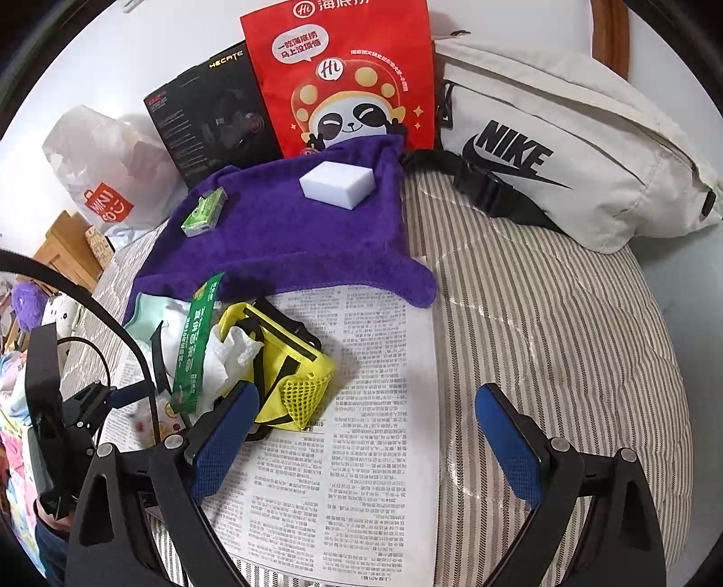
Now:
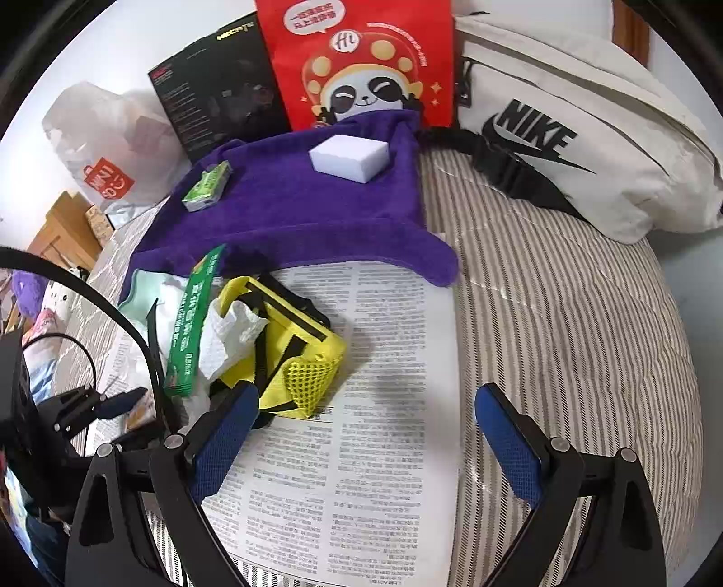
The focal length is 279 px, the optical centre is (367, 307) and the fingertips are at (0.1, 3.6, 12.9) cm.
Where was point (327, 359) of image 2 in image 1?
[317, 377]
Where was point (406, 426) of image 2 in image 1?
[390, 435]
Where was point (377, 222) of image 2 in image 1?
[363, 248]
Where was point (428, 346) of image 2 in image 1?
[409, 363]
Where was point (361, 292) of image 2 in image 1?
[349, 315]
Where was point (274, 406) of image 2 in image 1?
[271, 419]
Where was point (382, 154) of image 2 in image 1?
[367, 181]
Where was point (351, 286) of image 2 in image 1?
[340, 309]
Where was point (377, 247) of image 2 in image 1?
[363, 272]
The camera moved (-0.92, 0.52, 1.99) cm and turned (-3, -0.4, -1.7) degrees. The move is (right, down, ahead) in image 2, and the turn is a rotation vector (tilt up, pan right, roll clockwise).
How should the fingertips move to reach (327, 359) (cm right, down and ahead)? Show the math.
Same point in image 1: (317, 377)
Lens distortion: small
Corrected for the turn = (317, 377) rotated by (3, 0.4, 1.7) degrees = (318, 360)
Disparity in x = 318 - 327 = -9 px, too small to triangulate
Estimated depth ~ 16.6 cm
Right of the camera = (x - centre x) * depth / focal length = (327 - 367) * 16.6 / 279 = -2.4 cm
Down from the camera = (y - centre y) * depth / focal length = (359 - 307) * 16.6 / 279 = 3.1 cm
From the fingertips = (right, down, depth) - fingertips = (-2.4, 3.1, 16.6) - (0.1, 3.6, 12.9) = (-2.5, -0.5, 3.7) cm
Between the fingers? no
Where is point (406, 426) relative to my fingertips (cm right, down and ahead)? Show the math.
Same point in image 1: (390, 435)
Lens distortion: small
Corrected for the turn = (390, 435) rotated by (3, 0.4, 1.7) degrees = (388, 418)
Disparity in x = 388 - 406 = -18 px
Pixels from centre = 388 - 367 = 21 px
Depth = (focal length * move right - pixels from centre * move ahead) / disparity = (279 * (-0.92) - 21 * 1.99) / (-18) = (-256.68 - 41.79) / (-18) = -298.47 / (-18) = 16.6 cm
Right of the camera ~ 2.5 cm
Down from the camera ~ 7.6 cm
From the fingertips = (right, down, depth) - fingertips = (2.5, 7.6, 16.6) - (0.1, 3.6, 12.9) = (2.4, 4.0, 3.7) cm
Between the fingers? no
